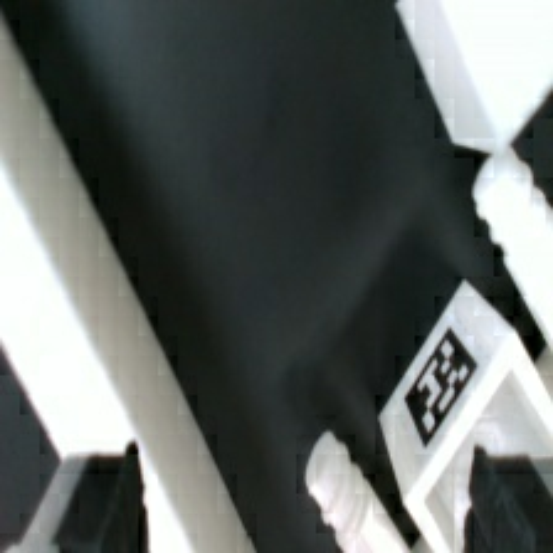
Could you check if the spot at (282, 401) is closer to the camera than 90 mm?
No

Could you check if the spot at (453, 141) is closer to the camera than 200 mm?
Yes

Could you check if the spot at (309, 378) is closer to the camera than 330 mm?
Yes

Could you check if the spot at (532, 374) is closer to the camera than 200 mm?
Yes

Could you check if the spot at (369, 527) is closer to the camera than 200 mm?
Yes

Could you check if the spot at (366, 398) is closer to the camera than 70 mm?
No

